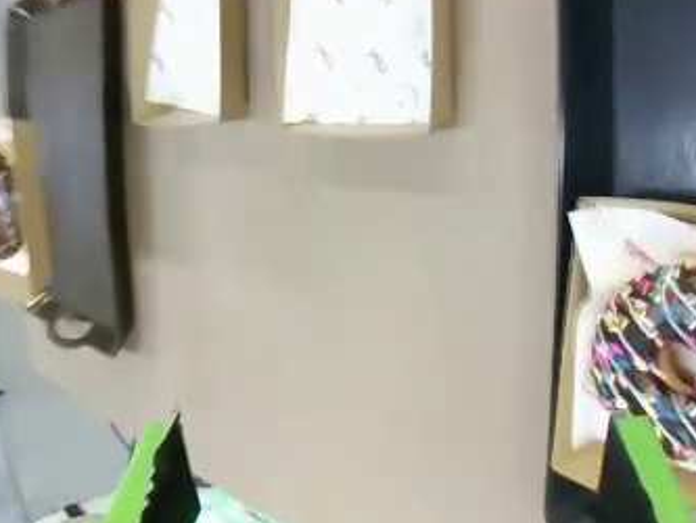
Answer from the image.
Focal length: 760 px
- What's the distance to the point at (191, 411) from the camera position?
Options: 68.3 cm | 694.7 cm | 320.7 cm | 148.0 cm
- 68.3 cm
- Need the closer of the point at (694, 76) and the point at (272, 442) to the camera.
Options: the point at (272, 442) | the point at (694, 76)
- the point at (694, 76)
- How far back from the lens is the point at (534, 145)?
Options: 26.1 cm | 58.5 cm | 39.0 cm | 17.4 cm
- 39.0 cm
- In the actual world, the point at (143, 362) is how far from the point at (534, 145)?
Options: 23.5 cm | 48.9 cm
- 48.9 cm
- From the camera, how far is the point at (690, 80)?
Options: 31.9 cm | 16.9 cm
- 31.9 cm
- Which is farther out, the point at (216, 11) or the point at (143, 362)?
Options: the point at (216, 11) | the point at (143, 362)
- the point at (143, 362)
